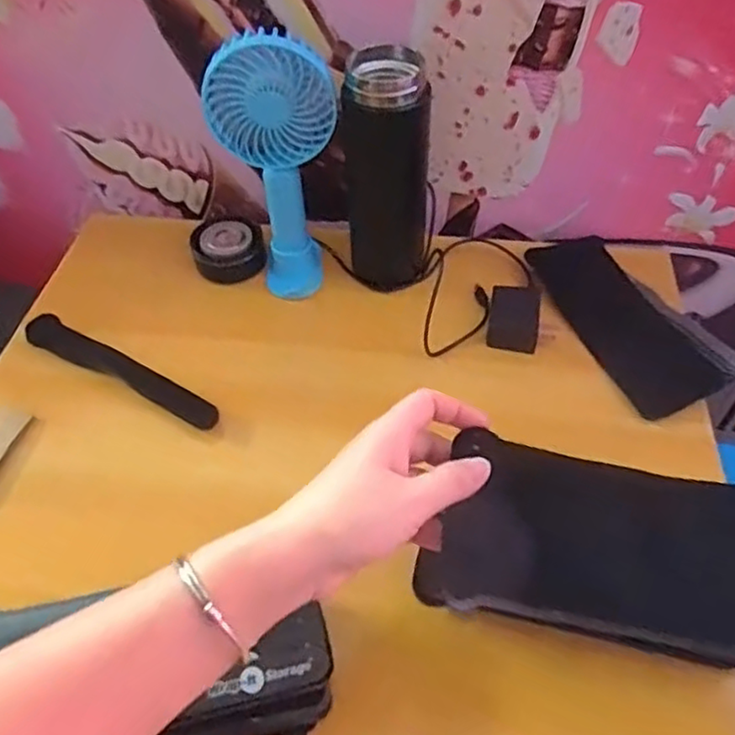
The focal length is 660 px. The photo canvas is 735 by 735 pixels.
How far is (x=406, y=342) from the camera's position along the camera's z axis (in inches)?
23.00

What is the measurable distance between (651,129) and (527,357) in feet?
0.799

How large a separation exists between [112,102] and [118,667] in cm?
59.3

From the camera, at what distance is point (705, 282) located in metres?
0.725

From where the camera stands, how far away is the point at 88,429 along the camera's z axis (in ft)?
1.734

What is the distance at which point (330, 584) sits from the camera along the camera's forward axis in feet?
0.975

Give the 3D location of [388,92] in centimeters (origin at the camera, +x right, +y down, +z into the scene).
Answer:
(1.6, -21.5, 51.8)

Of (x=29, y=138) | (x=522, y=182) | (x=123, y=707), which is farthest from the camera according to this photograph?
(x=29, y=138)

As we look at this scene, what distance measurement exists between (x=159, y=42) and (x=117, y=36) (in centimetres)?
4.1

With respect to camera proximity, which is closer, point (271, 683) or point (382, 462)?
point (382, 462)

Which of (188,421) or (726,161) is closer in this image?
(188,421)

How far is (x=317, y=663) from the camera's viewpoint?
0.367m

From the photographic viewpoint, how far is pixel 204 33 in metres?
0.606

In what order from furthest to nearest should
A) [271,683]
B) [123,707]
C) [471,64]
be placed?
[471,64], [271,683], [123,707]

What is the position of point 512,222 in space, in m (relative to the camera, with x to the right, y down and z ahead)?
(0.154, -0.154, 0.701)

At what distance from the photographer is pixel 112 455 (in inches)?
20.58

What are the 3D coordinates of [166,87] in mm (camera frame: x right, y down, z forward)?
(-200, -278, 657)

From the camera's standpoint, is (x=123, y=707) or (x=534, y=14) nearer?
(x=123, y=707)

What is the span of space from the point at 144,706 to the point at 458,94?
54.8 cm

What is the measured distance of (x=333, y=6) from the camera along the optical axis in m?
0.582

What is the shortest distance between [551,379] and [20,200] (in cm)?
65.5

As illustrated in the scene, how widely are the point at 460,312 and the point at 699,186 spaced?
10.62 inches

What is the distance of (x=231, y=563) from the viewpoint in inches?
10.70
